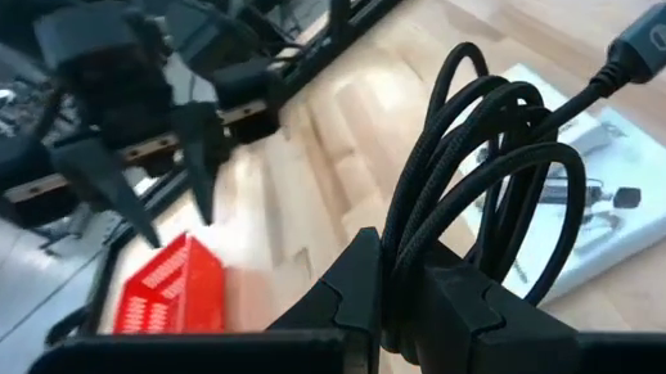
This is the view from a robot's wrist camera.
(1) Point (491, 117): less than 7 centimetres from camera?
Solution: no
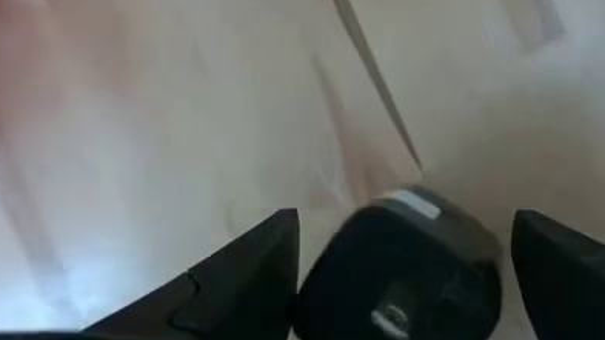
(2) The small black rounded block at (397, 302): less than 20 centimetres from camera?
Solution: yes
